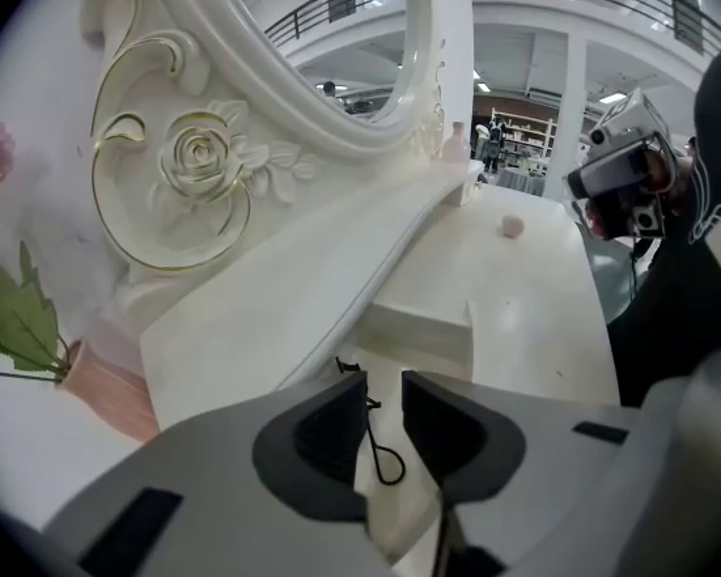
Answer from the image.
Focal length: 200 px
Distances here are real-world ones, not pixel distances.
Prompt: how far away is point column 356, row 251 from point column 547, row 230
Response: 462 millimetres or so.

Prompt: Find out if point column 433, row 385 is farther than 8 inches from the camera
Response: No.

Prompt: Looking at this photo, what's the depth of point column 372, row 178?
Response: Roughly 296 millimetres from the viewpoint.

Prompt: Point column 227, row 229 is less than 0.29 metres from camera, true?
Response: Yes.

